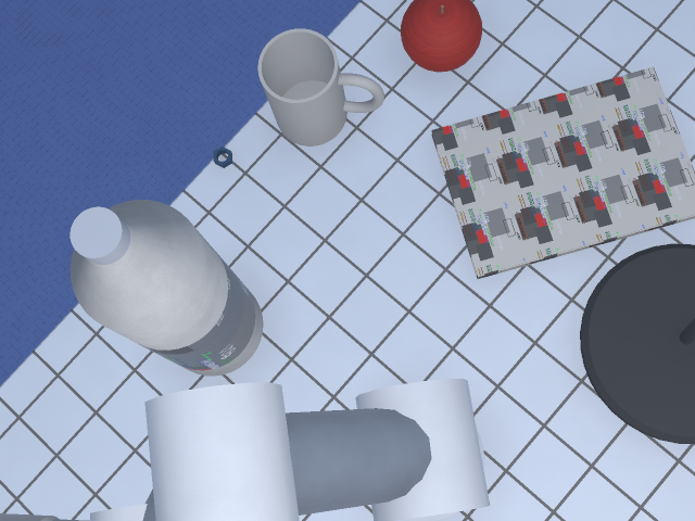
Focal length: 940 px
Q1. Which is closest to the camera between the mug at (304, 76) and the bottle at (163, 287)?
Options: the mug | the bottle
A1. the bottle

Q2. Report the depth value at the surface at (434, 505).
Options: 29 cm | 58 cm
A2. 58 cm

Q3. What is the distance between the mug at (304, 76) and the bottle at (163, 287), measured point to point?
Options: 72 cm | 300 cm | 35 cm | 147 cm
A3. 35 cm

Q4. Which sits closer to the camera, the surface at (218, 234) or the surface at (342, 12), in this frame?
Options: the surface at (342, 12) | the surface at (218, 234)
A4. the surface at (218, 234)

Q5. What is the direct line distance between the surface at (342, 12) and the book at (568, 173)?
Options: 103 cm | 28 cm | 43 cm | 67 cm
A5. 103 cm

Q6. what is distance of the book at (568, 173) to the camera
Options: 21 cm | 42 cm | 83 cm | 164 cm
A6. 83 cm

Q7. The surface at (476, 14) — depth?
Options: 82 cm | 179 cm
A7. 82 cm

